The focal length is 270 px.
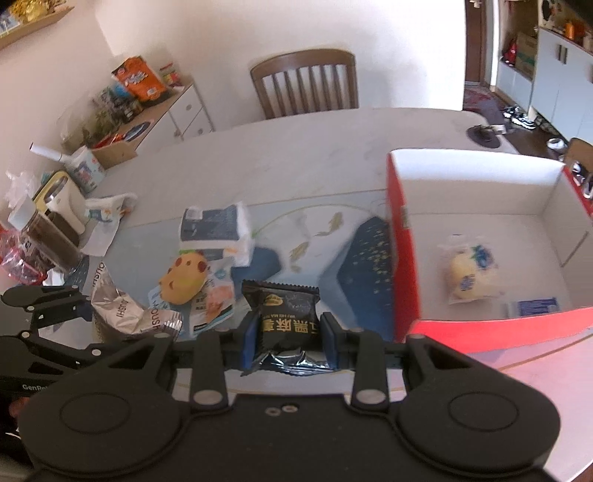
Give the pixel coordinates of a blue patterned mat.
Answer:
(363, 270)

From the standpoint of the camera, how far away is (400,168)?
0.305 m

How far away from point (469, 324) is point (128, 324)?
250mm

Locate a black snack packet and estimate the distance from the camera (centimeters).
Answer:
[285,315], 14.4 centimeters

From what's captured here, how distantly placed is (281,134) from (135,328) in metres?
0.511

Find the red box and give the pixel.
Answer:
(404, 259)

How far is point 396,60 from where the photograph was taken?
0.934 metres

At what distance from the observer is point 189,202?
497 mm

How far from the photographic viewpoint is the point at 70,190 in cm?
50.7

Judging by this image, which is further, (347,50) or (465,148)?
(347,50)

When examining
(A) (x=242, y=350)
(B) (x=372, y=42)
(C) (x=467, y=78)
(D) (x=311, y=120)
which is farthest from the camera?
(C) (x=467, y=78)

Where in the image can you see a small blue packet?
(534, 307)

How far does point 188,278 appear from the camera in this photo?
31.1 centimetres

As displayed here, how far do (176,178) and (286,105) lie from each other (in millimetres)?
812

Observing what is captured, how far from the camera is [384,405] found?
0.052 m

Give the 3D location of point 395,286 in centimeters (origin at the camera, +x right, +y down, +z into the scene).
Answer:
(12.0, 3.7, 29.9)

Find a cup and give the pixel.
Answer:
(48, 230)

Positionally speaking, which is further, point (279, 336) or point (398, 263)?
point (398, 263)

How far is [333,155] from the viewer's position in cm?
48.3

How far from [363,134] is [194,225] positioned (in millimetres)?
371

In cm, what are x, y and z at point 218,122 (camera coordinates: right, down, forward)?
(-35.9, -66.4, 125.7)

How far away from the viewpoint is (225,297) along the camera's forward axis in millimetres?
342
